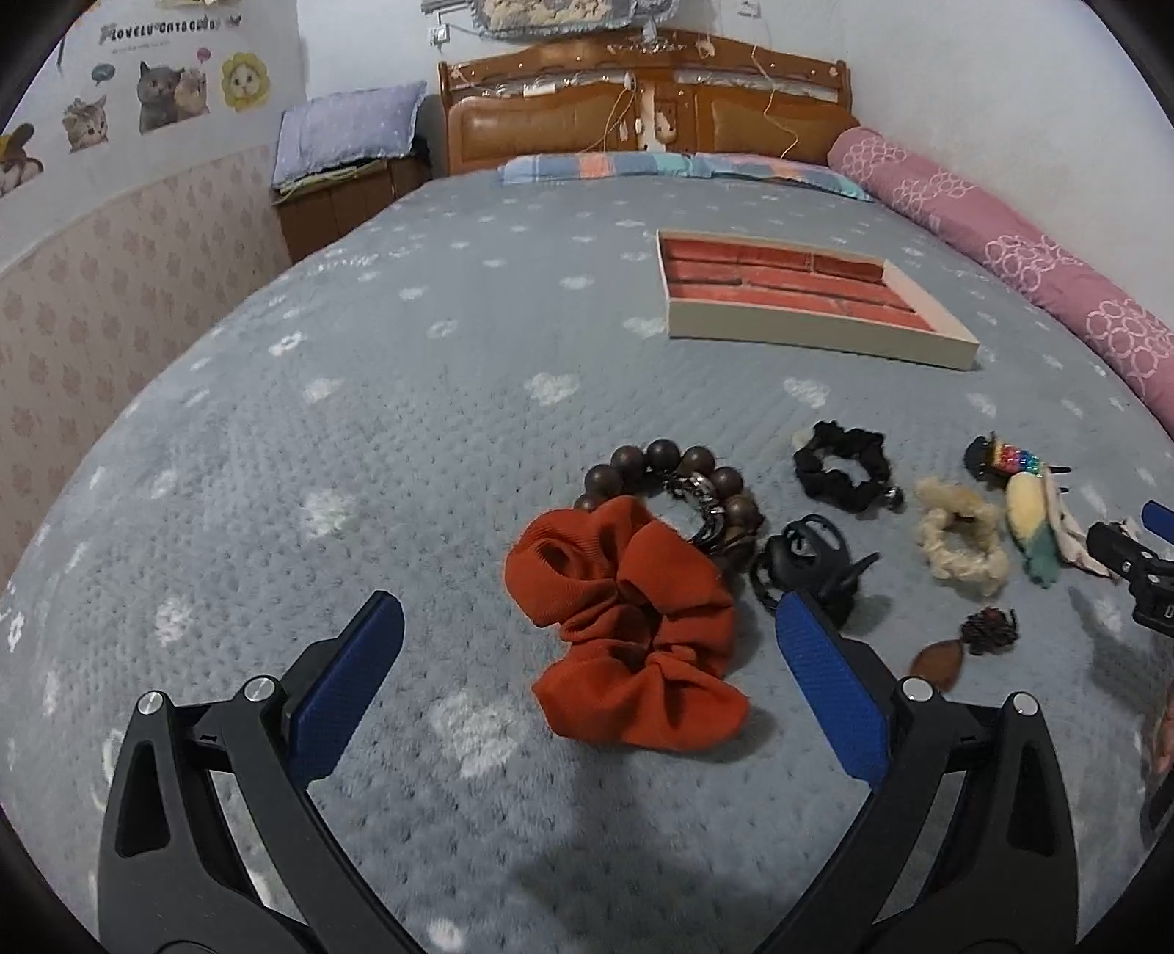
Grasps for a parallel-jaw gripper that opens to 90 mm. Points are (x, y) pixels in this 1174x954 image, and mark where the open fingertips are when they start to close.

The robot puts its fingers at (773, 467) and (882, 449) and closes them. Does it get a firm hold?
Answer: Yes

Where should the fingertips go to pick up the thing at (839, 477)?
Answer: [[775, 473], [894, 465]]

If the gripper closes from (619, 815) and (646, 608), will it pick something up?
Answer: No

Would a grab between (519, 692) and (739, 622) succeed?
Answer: Yes

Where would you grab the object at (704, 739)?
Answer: [[516, 673], [739, 616]]

